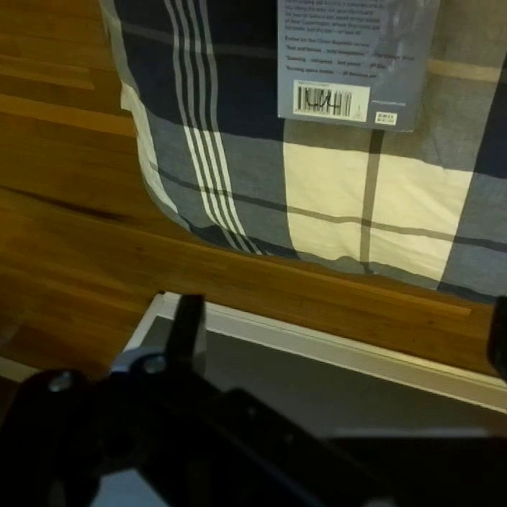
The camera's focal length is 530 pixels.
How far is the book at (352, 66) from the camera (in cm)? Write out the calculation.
Actual span ≈ 11.1 cm
Edge pixels: (277, 66), (426, 66)
Span in pixels = 426 − 277 = 149 px
Depth = focal length × actual span / span in pixels = 530 × 11.1 / 149 = 39.5 cm
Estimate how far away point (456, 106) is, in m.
0.39
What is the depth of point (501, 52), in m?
0.36
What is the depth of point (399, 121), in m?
0.41
